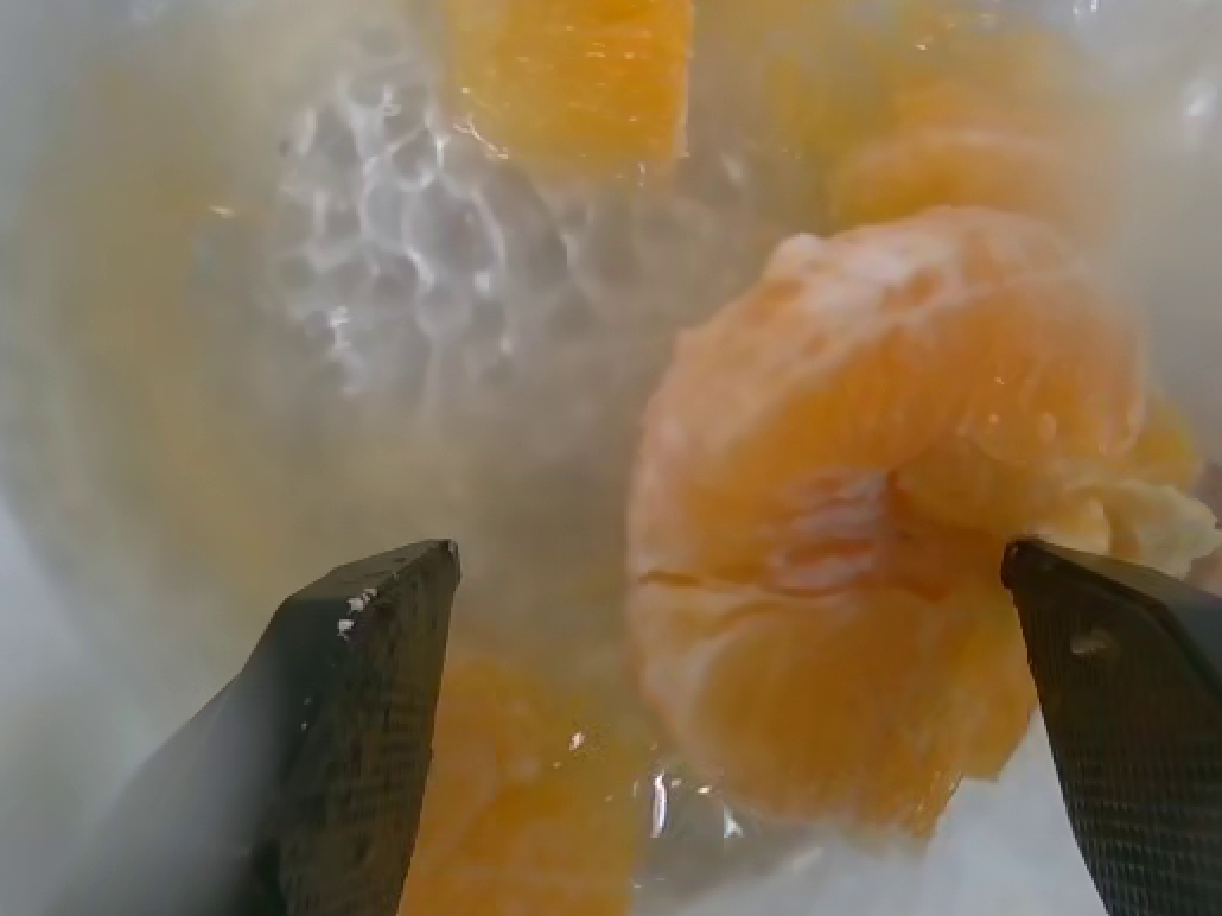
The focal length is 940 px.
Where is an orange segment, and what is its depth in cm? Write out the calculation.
Position in the image: (570, 20)
Edges: (447, 51), (689, 51)
Apparent size = 689 - 447 = 242 px
True size ≈ 2.7 cm
Depth = focal length × true size / apparent size = 940 × 2.7 / 242 = 10.5 cm
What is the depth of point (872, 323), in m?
0.09
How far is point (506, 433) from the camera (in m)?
0.11
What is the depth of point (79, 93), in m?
0.10
